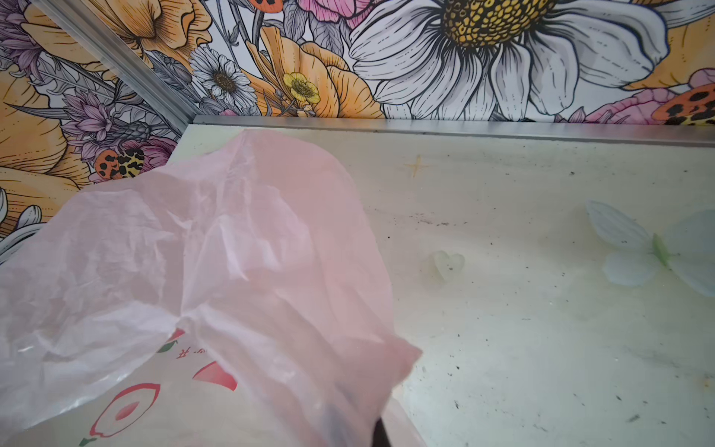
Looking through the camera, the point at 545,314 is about 25 cm away.
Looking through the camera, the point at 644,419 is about 20 cm away.
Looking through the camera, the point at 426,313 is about 28 cm away.
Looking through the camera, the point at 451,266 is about 29 cm away.
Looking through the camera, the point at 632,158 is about 27 cm away.
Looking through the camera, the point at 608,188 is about 27 cm away.
